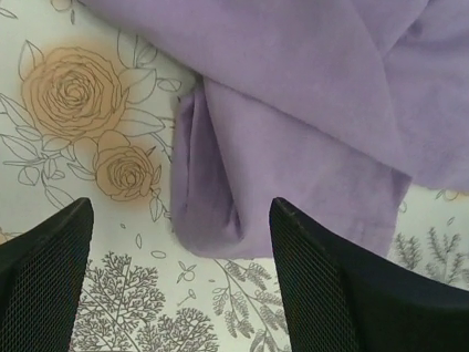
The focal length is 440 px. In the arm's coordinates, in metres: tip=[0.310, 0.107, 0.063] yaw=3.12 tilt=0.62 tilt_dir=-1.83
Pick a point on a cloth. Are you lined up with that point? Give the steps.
Cloth: pixel (354, 18)
Spot straight below the gripper: (163, 163)
Gap right in the picture ≈ 0.085 m
Gap up in the picture ≈ 0.064 m
Picture right, in the arm's axes = (cos(yaw), sin(yaw)) = (cos(3.12), sin(3.12)) = (-1.000, 0.022)
Picture up, in the arm's axes = (-sin(yaw), cos(yaw)) = (-0.022, -1.000)
Move = gap right × picture right + gap up × picture up = 0.085 × (-1.000, 0.022) + 0.064 × (-0.022, -1.000) = (-0.086, -0.062) m
Goal = tip + move = (0.310, 0.107) + (-0.086, -0.062) = (0.224, 0.045) m
Length of the move = √((-0.086)² + (-0.062)²) = 0.106 m
Lined up (within 0.02 m)? 0.106 ≥ 0.02, so no
